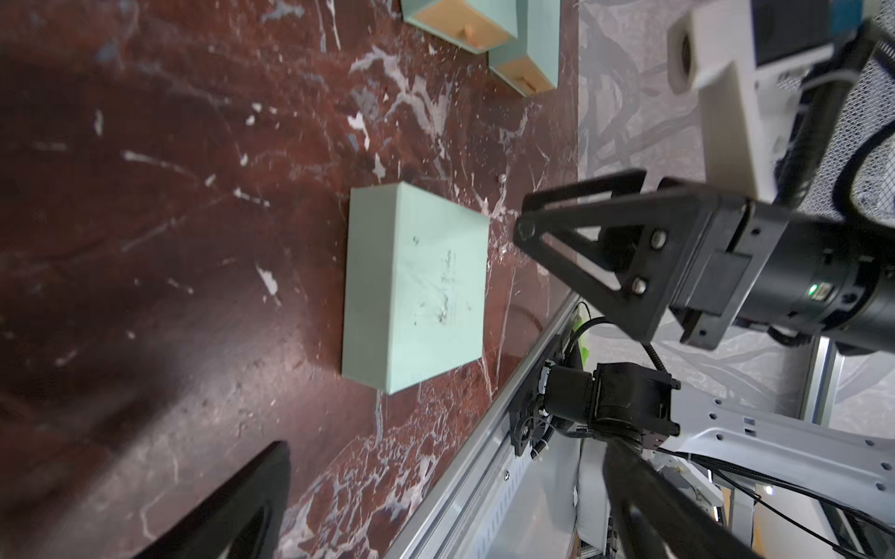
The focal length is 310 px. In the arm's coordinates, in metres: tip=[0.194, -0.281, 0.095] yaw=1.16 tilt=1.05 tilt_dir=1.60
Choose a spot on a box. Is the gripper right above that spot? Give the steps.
Box: at (417, 241)
Spot straight below the gripper: (288, 391)
Offset right in the image ≈ 0.046 m
Offset up in the image ≈ 0.062 m
Image right, in the arm's axes = (cos(yaw), sin(yaw)) = (cos(1.16), sin(1.16)) = (0.399, 0.917)
Image up, in the arm's axes = (-sin(yaw), cos(yaw)) = (-0.917, 0.399)
Move = offset right × image right + offset up × image up = 0.046 × (0.399, 0.917) + 0.062 × (-0.917, 0.399) = (-0.038, 0.067) m
Target = tip + move = (0.194, -0.281) + (-0.038, 0.067) = (0.156, -0.214) m
Distance to move = √((-0.038)² + 0.067²) = 0.077 m
Lined up (within 0.02 m)? 0.077 ≥ 0.02, so no
